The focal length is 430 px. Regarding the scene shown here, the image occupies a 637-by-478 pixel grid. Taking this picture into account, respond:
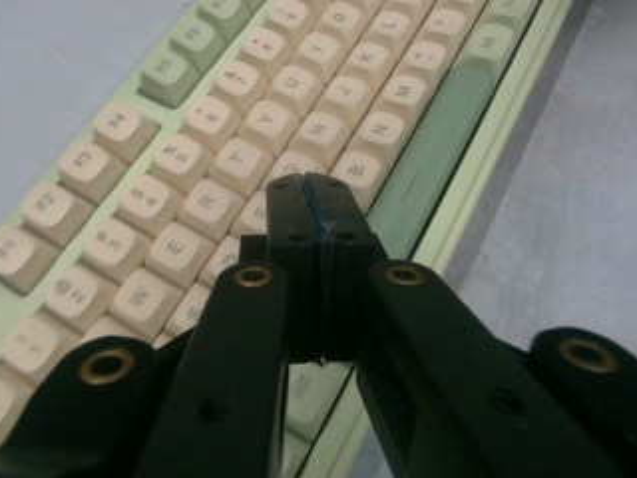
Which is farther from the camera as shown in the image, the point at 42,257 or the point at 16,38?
the point at 16,38

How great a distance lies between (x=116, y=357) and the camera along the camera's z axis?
0.200 ft

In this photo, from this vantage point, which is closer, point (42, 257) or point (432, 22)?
point (42, 257)

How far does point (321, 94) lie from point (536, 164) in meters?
0.09

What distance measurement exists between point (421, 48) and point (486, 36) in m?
0.03

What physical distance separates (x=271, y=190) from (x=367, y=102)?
7.2cm

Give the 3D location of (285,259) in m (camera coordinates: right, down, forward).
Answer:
(-0.007, 0.004, 0.084)

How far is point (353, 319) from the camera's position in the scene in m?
0.09

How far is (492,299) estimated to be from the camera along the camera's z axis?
0.511ft

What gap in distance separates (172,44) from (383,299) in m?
0.14

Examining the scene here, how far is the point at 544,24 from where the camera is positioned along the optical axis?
0.18 metres

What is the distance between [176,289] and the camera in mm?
133

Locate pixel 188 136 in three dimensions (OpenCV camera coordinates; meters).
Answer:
(-0.047, -0.037, 0.152)

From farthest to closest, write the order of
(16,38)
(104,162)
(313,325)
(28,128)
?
(16,38) > (28,128) > (104,162) > (313,325)

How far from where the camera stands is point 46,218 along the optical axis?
0.13m

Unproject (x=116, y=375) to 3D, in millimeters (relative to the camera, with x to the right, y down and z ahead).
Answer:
(-28, 19, 58)

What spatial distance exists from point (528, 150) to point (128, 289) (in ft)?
0.53

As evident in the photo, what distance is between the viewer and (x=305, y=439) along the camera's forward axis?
4.60 inches

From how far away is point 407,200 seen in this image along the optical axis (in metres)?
0.14

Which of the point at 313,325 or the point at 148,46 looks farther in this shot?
the point at 148,46

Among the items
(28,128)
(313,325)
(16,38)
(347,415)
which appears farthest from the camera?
(16,38)

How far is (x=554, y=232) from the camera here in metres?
0.17

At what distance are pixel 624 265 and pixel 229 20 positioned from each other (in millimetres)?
173
